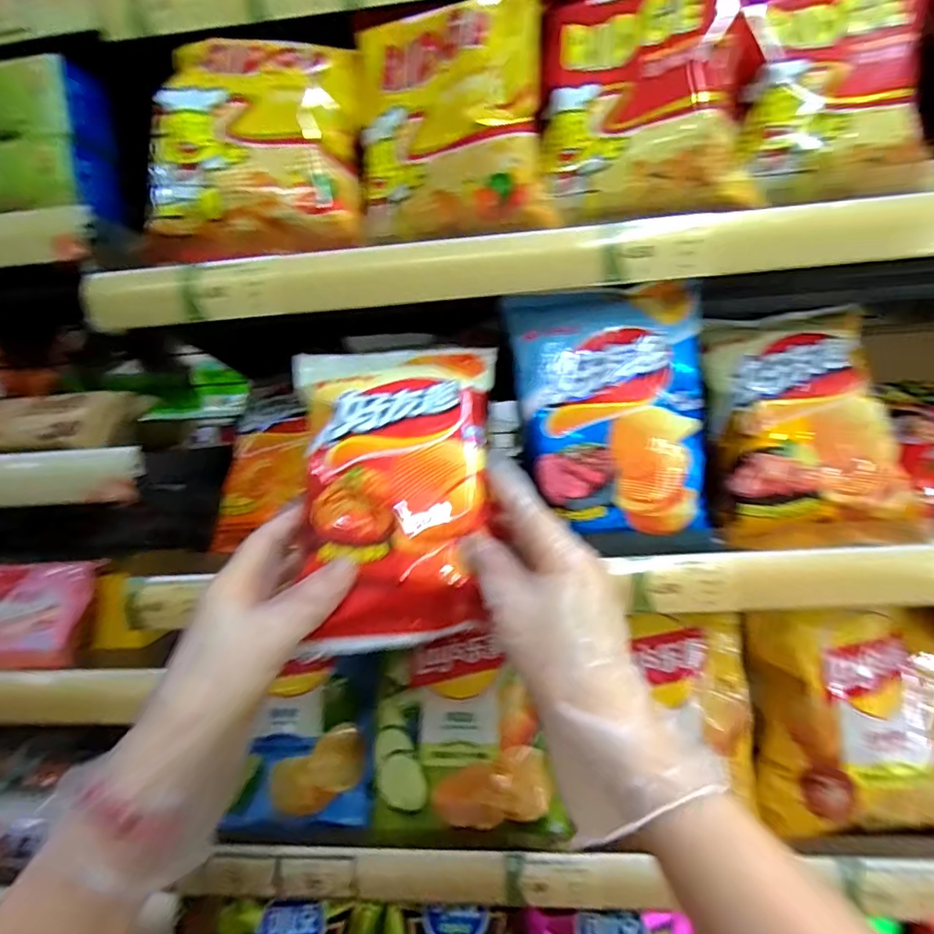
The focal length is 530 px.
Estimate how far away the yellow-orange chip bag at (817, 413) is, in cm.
39.5
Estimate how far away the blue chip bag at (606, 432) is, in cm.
37.9
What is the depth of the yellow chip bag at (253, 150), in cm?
37.9
